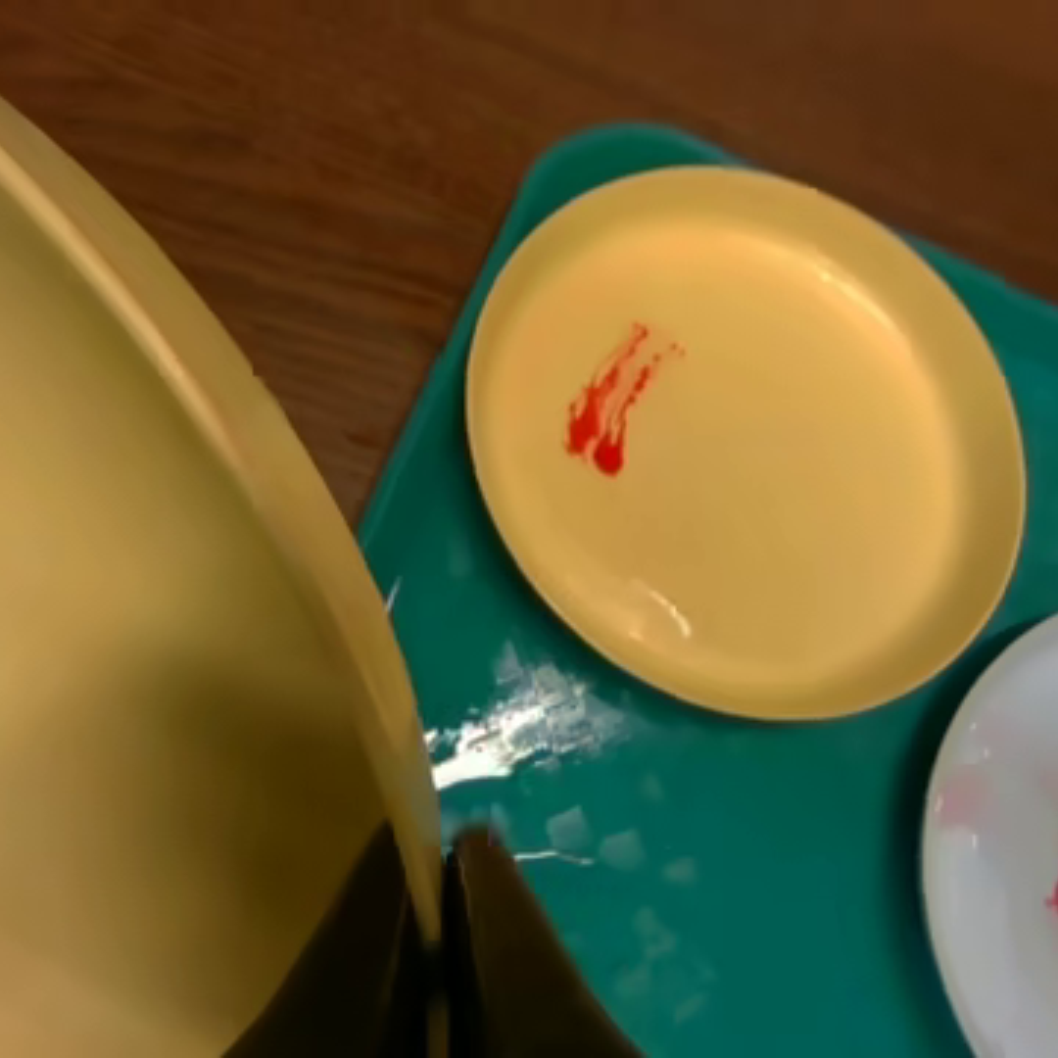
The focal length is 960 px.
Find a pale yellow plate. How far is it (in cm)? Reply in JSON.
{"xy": [745, 436], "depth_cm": 32.0}
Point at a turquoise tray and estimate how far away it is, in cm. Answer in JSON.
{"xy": [712, 833], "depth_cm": 28.3}
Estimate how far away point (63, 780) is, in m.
0.111
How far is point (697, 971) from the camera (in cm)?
27.0
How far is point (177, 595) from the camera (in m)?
0.100
